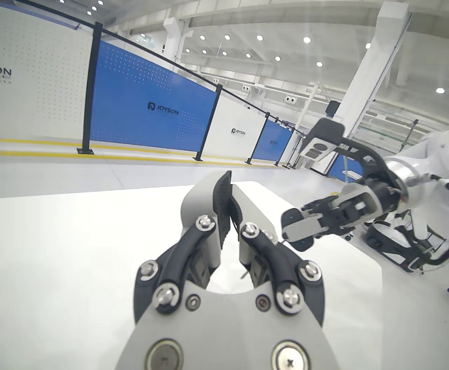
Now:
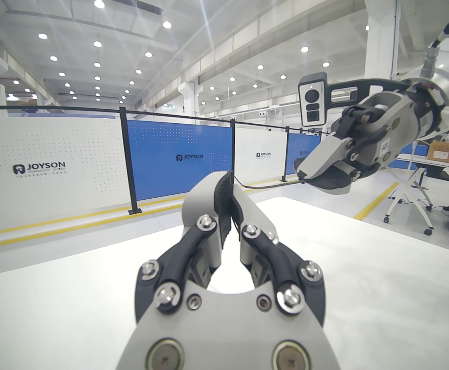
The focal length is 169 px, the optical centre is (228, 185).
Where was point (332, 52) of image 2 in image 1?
[329, 54]
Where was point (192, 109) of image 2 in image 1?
[174, 53]
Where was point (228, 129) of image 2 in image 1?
[211, 93]
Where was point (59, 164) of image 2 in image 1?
[4, 70]
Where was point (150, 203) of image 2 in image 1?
[104, 147]
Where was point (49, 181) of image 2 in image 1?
out of view
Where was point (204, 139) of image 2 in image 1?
[184, 95]
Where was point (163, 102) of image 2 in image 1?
[141, 31]
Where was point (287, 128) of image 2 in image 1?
[267, 114]
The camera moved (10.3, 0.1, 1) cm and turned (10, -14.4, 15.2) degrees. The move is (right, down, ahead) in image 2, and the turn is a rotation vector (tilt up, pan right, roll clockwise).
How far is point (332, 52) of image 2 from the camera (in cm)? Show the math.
In image 1: (329, 54)
Lens distortion: too large to triangulate
Depth ≈ 419.4 cm
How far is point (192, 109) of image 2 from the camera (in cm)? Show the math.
In image 1: (174, 53)
Lens distortion: too large to triangulate
Depth ≈ 581.1 cm
